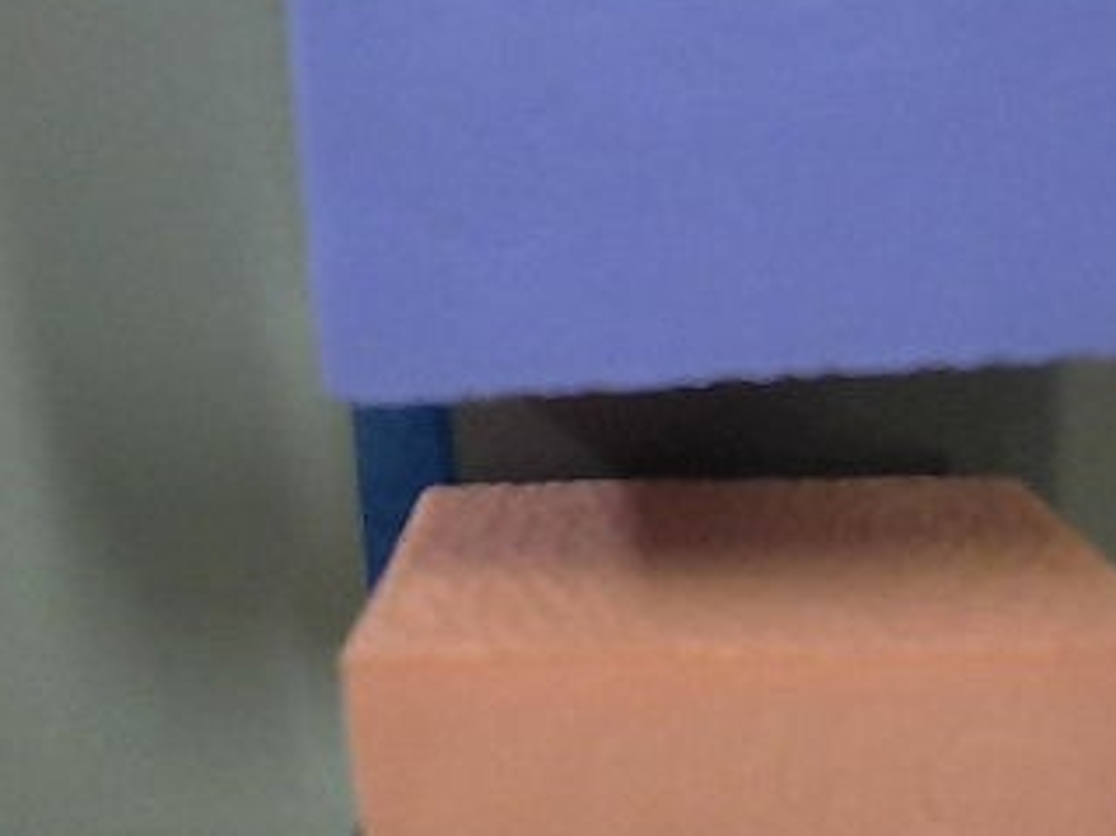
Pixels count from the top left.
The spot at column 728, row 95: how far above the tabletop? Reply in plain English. Its height is 6.1 centimeters.
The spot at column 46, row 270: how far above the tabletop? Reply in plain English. It's 0.0 centimeters up.
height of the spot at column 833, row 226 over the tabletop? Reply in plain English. Its height is 6.1 centimeters.
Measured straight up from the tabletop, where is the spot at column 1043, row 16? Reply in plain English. It's 6.1 centimeters up.
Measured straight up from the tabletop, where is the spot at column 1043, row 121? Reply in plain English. It's 6.1 centimeters up.
